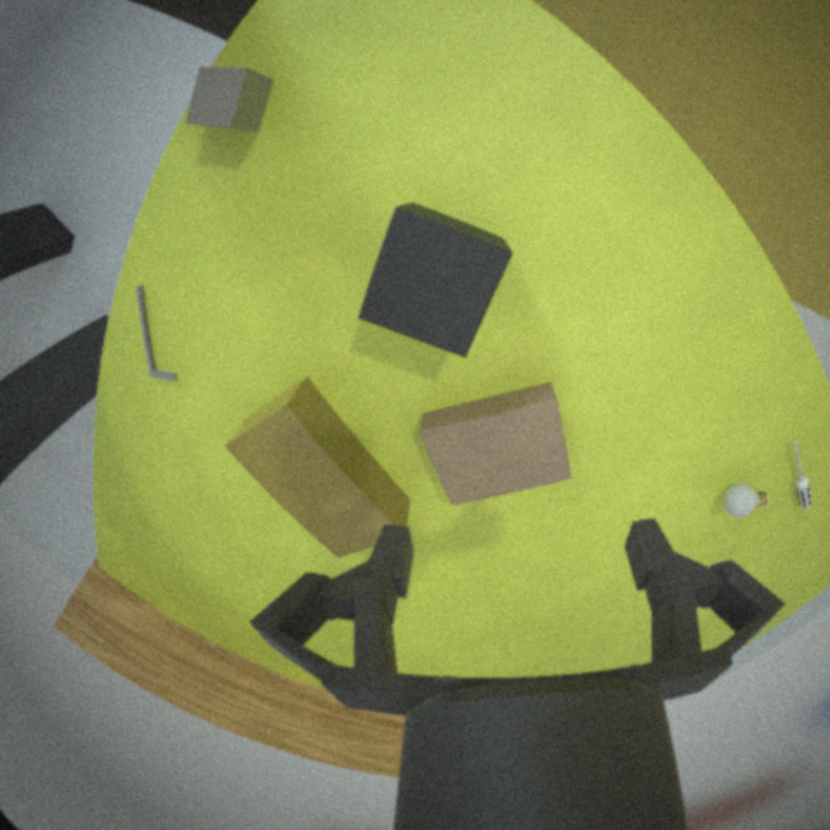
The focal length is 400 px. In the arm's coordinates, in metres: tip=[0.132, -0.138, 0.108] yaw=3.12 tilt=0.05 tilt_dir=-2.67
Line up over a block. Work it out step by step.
Block: at (318, 471)
Going straight down, the gripper lands at: (496, 361)
Gap right in the picture ≈ -0.106 m
Gap up in the picture ≈ -0.051 m
Picture right, in the arm's axes = (cos(yaw), sin(yaw)) = (cos(3.12), sin(3.12)) = (-1.000, 0.022)
Picture up, in the arm's axes = (-sin(yaw), cos(yaw)) = (-0.022, -1.000)
Move = gap right × picture right + gap up × picture up = -0.106 × (-1.000, 0.022) + (-0.051) × (-0.022, -1.000) = (0.107, 0.049) m
Goal = tip + move = (0.132, -0.138) + (0.107, 0.049) = (0.239, -0.089) m
Distance to move = √(0.107² + 0.049²) = 0.118 m
Lined up already (within 0.02 m)? 0.118 ≥ 0.02, so no
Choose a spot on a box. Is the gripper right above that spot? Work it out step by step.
Box: at (497, 443)
Going straight down, the gripper lands at: (496, 361)
Gap right in the picture ≈ -0.001 m
Gap up in the picture ≈ -0.042 m
Picture right, in the arm's axes = (cos(yaw), sin(yaw)) = (cos(3.12), sin(3.12)) = (-1.000, 0.022)
Picture up, in the arm's axes = (-sin(yaw), cos(yaw)) = (-0.022, -1.000)
Move = gap right × picture right + gap up × picture up = -0.001 × (-1.000, 0.022) + (-0.042) × (-0.022, -1.000) = (0.002, 0.042) m
Goal = tip + move = (0.132, -0.138) + (0.002, 0.042) = (0.134, -0.096) m
Distance to move = √(0.002² + 0.042²) = 0.042 m
Lined up (within 0.02 m)? 0.042 ≥ 0.02, so no
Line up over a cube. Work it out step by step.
Cube: at (434, 278)
Going straight down, the gripper lands at: (496, 361)
Gap right in the picture ≈ -0.027 m
Gap up in the picture ≈ 0.059 m
Picture right, in the arm's axes = (cos(yaw), sin(yaw)) = (cos(3.12), sin(3.12)) = (-1.000, 0.022)
Picture up, in the arm's axes = (-sin(yaw), cos(yaw)) = (-0.022, -1.000)
Move = gap right × picture right + gap up × picture up = -0.027 × (-1.000, 0.022) + 0.059 × (-0.022, -1.000) = (0.026, -0.060) m
Goal = tip + move = (0.132, -0.138) + (0.026, -0.060) = (0.158, -0.198) m
Distance to move = √(0.026² + (-0.060)²) = 0.065 m
Lined up already (within 0.02 m)? 0.065 ≥ 0.02, so no
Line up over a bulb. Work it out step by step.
Bulb: at (744, 499)
Going straight down, the gripper lands at: (496, 361)
Gap right in the picture ≈ 0.198 m
Gap up in the picture ≈ -0.114 m
Picture right, in the arm's axes = (cos(yaw), sin(yaw)) = (cos(3.12), sin(3.12)) = (-1.000, 0.022)
Picture up, in the arm's axes = (-sin(yaw), cos(yaw)) = (-0.022, -1.000)
Move = gap right × picture right + gap up × picture up = 0.198 × (-1.000, 0.022) + (-0.114) × (-0.022, -1.000) = (-0.195, 0.118) m
Goal = tip + move = (0.132, -0.138) + (-0.195, 0.118) = (-0.063, -0.020) m
Distance to move = √((-0.195)² + 0.118²) = 0.228 m
Lined up already (within 0.02 m)? 0.228 ≥ 0.02, so no
